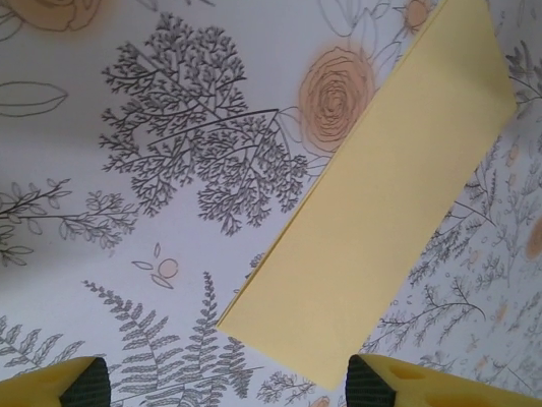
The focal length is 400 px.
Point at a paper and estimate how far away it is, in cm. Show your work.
Pixel: (379, 217)
Edge pixels: (274, 358), (492, 22)
Apparent size = √((492 - 274)² + (358 - 22)²) = 401 px
Real size ≈ 19.3 cm
Distance from the camera = focal length × real size / apparent size = 400 × 19.3 / 401 = 19.3 cm
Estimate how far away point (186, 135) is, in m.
0.126
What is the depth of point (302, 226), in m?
0.166
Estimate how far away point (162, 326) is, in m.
0.144
